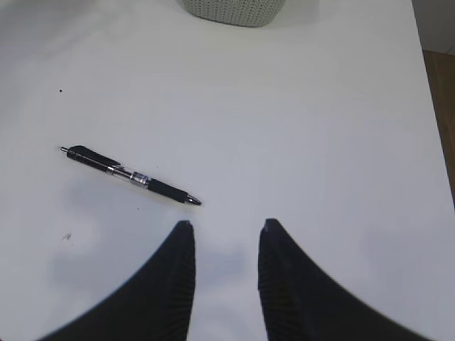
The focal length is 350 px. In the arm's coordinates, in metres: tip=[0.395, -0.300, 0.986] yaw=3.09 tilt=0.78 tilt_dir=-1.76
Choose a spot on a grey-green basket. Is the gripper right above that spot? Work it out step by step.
Grey-green basket: at (252, 13)
Spot straight below the gripper: (190, 263)
Offset right in the picture ≈ 0.070 m
Offset up in the picture ≈ 0.293 m
Picture right, in the arm's axes = (cos(yaw), sin(yaw)) = (cos(3.09), sin(3.09)) = (-0.999, 0.052)
Picture up, in the arm's axes = (-sin(yaw), cos(yaw)) = (-0.052, -0.999)
Move = offset right × picture right + offset up × picture up = 0.070 × (-0.999, 0.052) + 0.293 × (-0.052, -0.999) = (-0.085, -0.289) m
New position = tip + move = (0.395, -0.300) + (-0.085, -0.289) = (0.310, -0.589) m
Length of the move = √((-0.085)² + (-0.289)²) = 0.301 m
Lined up (within 0.02 m)? 0.301 ≥ 0.02, so no
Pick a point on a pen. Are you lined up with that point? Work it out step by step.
Pen: at (79, 153)
Spot straight below the gripper: (190, 263)
Offset right in the picture ≈ -0.107 m
Offset up in the picture ≈ 0.104 m
Picture right, in the arm's axes = (cos(yaw), sin(yaw)) = (cos(3.09), sin(3.09)) = (-0.999, 0.052)
Picture up, in the arm's axes = (-sin(yaw), cos(yaw)) = (-0.052, -0.999)
Move = offset right × picture right + offset up × picture up = -0.107 × (-0.999, 0.052) + 0.104 × (-0.052, -0.999) = (0.101, -0.109) m
New position = tip + move = (0.395, -0.300) + (0.101, -0.109) = (0.496, -0.409) m
Length of the move = √(0.101² + (-0.109)²) = 0.149 m
Lined up (within 0.02 m)? 0.149 ≥ 0.02, so no
